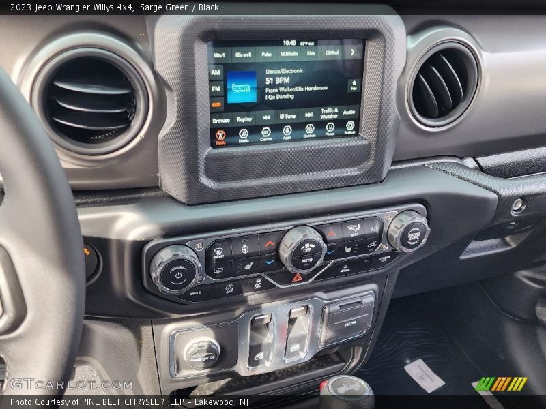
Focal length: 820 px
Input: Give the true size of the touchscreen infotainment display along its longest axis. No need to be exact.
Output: 6 inches.
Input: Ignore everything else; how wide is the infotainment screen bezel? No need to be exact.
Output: 9 inches.
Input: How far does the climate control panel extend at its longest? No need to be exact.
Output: 12 inches.
